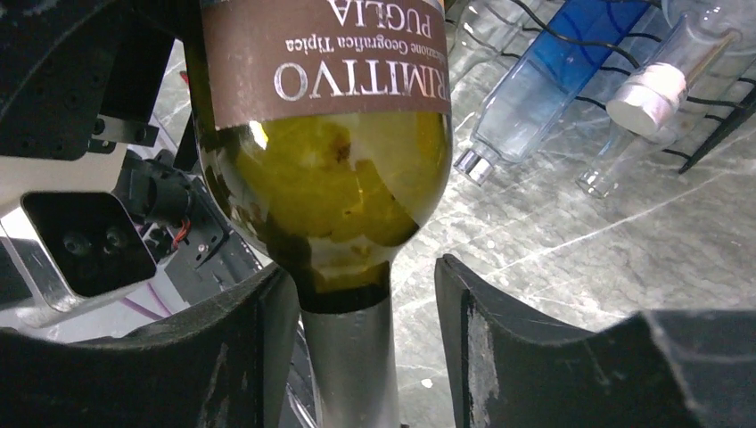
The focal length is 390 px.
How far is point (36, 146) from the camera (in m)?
0.106
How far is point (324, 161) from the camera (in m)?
0.086
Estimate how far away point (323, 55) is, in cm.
8.1
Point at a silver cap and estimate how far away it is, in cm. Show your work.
Location: (473, 165)
Endpoints: (461, 157), (487, 176)
Size in the image = √((487 − 461)² + (176 − 157)²) = 32 px
Real size ≈ 3.1 cm
Depth = focal length × real size / size in the image = 390 × 3.1 / 32 = 37.8 cm
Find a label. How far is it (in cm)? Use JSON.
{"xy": [310, 57], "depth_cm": 8.1}
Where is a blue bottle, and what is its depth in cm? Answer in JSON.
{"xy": [534, 93], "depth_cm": 34.3}
